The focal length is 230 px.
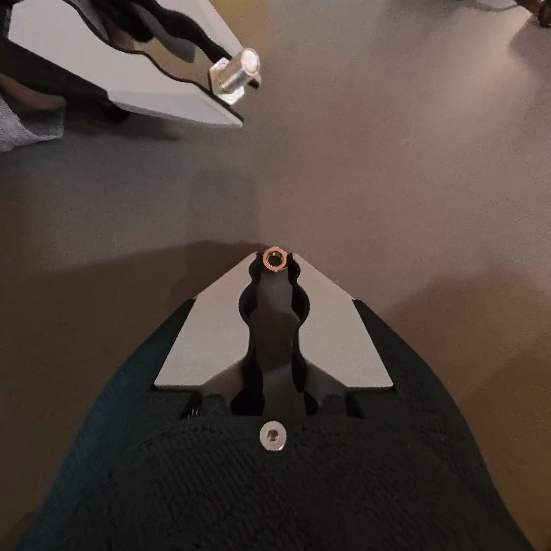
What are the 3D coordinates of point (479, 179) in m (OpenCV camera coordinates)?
(0.162, -0.076, 0.184)

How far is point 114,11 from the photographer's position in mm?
123

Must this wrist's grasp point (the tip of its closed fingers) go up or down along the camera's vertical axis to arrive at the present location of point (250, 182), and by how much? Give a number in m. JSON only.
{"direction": "up", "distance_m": 0.058}

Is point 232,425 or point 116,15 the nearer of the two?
point 232,425

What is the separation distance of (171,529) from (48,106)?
0.790 feet

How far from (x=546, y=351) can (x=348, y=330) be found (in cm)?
16.7

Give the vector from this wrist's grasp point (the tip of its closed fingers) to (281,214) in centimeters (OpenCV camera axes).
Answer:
(0.4, -3.1, 1.6)

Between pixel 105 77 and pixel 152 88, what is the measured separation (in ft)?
0.067

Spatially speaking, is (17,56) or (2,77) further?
(2,77)

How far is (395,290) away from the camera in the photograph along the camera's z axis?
0.157 metres

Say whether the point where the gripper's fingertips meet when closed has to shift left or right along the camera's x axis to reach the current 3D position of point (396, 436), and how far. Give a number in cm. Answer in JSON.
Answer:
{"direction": "right", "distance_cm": 2.6}

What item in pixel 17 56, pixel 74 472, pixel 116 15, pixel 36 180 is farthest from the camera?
pixel 36 180

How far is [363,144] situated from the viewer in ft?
0.619

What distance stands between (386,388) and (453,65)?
0.307 meters

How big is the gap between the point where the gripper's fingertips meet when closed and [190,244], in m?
0.059

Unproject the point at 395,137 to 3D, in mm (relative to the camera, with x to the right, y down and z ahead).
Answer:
(100, -114, 192)

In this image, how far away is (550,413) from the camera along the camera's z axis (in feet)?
0.457

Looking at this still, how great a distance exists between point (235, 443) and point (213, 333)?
1.46 inches

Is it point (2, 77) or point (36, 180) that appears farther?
point (36, 180)

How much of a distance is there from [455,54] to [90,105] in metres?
0.333

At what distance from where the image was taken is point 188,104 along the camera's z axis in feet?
0.387

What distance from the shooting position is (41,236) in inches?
6.18

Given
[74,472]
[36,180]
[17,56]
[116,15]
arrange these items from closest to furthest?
[74,472], [17,56], [116,15], [36,180]

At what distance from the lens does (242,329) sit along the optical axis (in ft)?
0.268

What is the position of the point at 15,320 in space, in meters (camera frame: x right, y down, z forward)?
(-0.159, 0.028, 0.142)

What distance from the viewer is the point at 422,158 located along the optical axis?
0.614 ft

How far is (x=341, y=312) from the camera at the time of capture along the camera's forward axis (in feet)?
0.293
